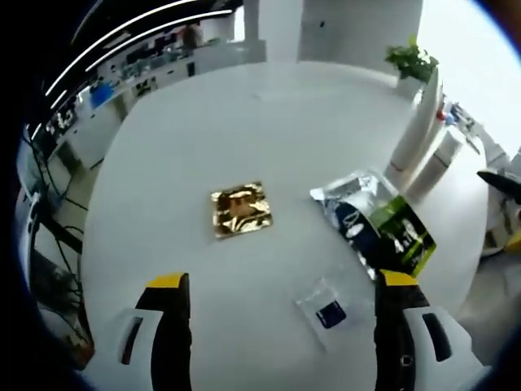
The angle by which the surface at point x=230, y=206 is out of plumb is 89 deg.
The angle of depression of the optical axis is 53 deg.
